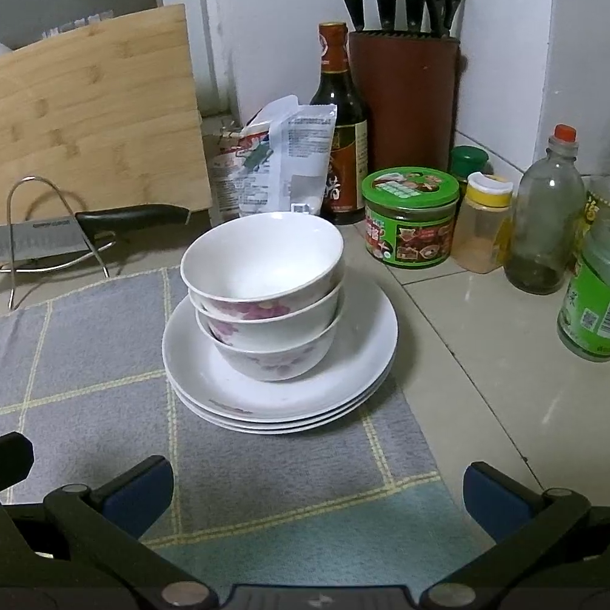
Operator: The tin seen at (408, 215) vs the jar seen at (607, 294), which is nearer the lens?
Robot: The jar is closest.
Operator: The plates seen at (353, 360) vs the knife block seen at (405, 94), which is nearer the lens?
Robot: The plates is closest.
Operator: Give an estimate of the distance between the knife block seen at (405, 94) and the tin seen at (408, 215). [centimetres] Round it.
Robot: Just about 16 centimetres.
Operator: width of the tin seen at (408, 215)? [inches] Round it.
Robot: Best guess: 4 inches.
